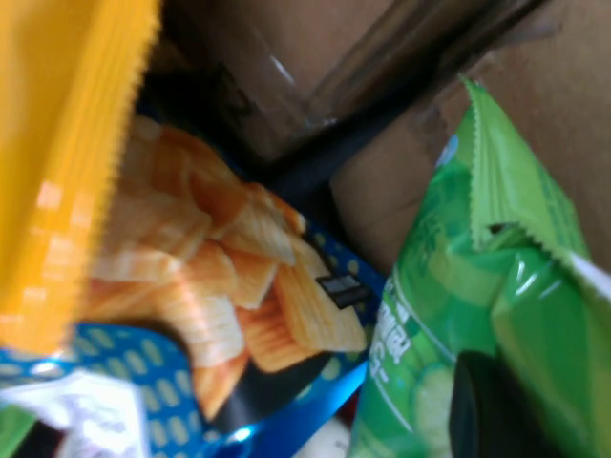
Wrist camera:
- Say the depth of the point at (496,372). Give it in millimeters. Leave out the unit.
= 104
